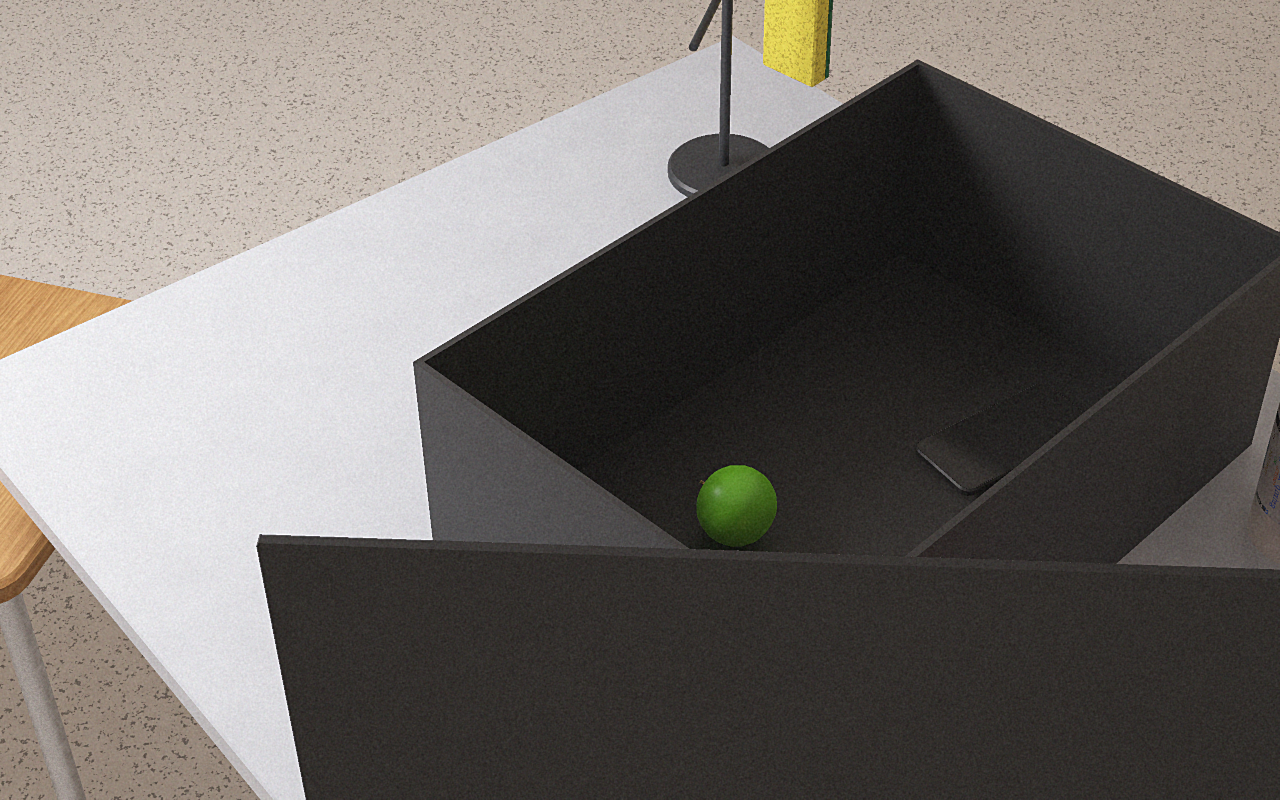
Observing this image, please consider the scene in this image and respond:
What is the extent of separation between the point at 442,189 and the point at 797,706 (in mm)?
1133

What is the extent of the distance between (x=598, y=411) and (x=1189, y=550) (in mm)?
508

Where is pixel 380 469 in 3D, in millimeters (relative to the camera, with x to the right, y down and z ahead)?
(-226, 61, 1733)

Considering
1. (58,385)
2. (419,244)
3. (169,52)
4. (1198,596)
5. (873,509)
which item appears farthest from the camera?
(169,52)

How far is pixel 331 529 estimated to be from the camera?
5.505ft

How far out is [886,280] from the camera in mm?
1921

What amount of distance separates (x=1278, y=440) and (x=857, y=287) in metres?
0.467

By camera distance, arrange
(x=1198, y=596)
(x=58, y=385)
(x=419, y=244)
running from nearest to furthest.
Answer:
(x=1198, y=596)
(x=58, y=385)
(x=419, y=244)

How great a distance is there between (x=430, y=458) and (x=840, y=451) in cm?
38.6

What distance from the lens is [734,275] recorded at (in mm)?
1755

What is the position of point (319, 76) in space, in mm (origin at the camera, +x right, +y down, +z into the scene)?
(-544, -549, 3370)

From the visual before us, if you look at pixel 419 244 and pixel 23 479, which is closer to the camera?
pixel 23 479

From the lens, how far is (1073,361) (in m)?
1.828

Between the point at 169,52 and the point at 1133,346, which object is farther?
the point at 169,52

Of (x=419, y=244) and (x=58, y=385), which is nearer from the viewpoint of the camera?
(x=58, y=385)

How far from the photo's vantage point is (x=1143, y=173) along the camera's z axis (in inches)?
66.11

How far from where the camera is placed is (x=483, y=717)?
1036 mm

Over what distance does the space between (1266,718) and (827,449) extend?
0.765 meters

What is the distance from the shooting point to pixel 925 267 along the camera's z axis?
1935 millimetres

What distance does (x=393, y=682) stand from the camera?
102.1 cm

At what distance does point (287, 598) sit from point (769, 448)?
81.5 centimetres

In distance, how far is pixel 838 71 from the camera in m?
3.367

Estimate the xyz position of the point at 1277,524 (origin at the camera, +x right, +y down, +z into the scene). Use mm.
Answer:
(519, 101, 1617)
